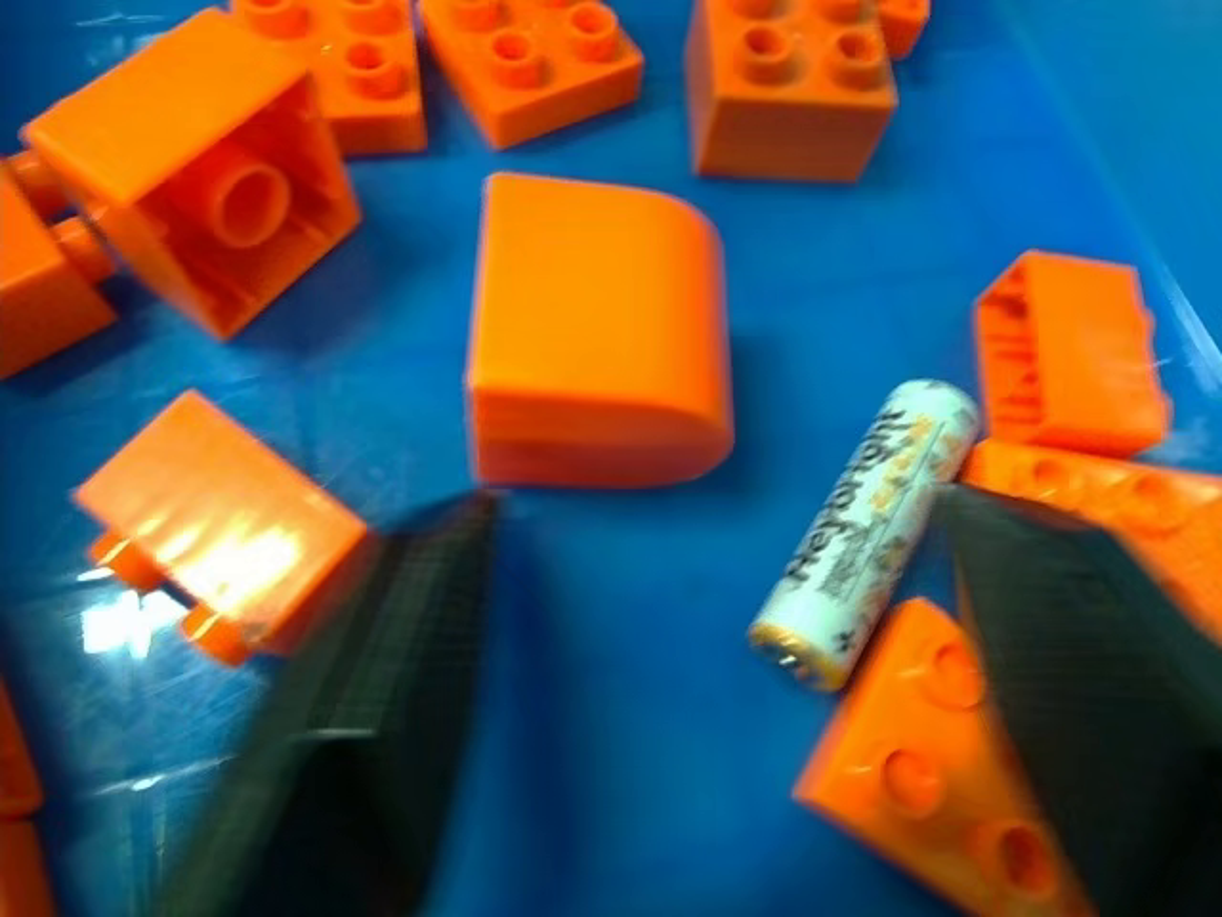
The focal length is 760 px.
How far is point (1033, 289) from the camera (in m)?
0.121
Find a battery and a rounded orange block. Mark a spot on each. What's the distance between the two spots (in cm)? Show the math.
Battery: at (863, 533), depth ≈ 10.2 cm
Rounded orange block: at (596, 331), depth ≈ 9.1 cm
Offset across the image ≈ 4.4 cm
Depth offset = 10.2 - 9.1 = 1.1 cm
Distance = √(offset across the image² + depth offset²) = √(4.4² + 1.1²) = 4.5 cm
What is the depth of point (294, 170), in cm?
11.2
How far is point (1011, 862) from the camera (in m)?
0.090
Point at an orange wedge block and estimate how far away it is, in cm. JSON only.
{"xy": [936, 791], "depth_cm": 9.1}
